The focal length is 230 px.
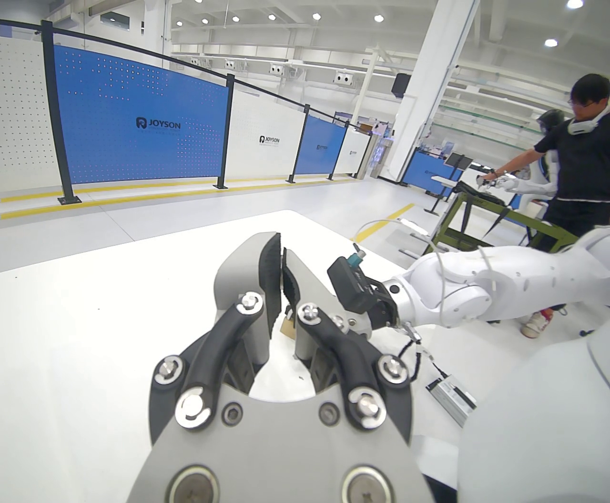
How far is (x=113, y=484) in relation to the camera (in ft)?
0.60

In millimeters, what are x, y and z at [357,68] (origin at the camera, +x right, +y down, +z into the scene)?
(1971, -5285, 6225)

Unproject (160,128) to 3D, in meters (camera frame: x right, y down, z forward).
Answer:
(-1.171, -1.152, 2.032)

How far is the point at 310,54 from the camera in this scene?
648.5 centimetres

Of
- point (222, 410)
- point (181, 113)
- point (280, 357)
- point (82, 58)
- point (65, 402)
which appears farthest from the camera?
point (181, 113)

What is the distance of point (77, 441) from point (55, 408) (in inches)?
1.88

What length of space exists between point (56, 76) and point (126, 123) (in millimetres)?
525

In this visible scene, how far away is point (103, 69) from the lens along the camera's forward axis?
4.975 feet

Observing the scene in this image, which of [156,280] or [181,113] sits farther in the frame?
[181,113]

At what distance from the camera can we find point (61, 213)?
1.69m

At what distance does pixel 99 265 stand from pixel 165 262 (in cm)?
11.3

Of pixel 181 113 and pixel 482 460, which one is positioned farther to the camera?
pixel 181 113

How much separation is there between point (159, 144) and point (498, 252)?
2.56 m

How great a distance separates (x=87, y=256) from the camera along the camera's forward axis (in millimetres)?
426

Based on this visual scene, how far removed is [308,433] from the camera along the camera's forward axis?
61 millimetres

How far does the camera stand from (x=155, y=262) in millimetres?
461

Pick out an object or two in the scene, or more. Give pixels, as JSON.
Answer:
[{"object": "cable", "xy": [439, 370]}]

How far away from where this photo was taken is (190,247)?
534 mm
